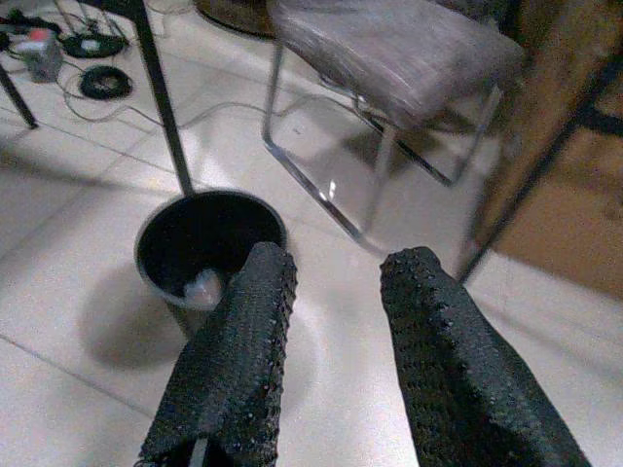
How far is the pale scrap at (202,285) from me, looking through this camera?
Depth: 81 cm.
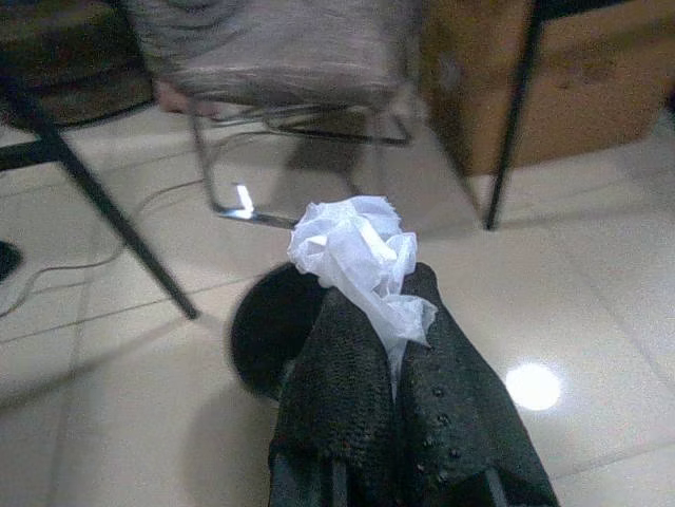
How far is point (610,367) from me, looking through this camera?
Depth: 76 cm.
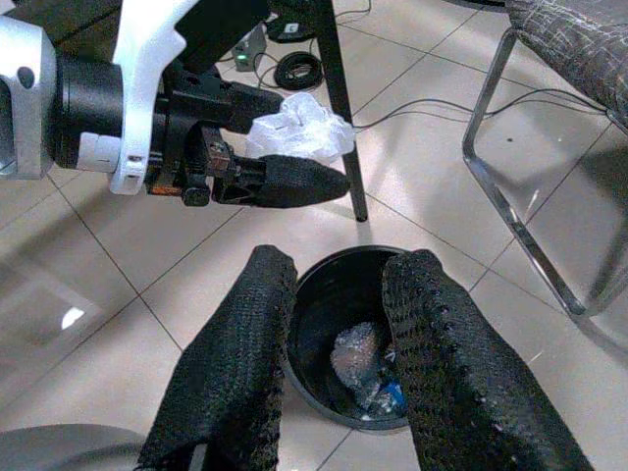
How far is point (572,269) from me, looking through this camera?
Depth: 75 cm.
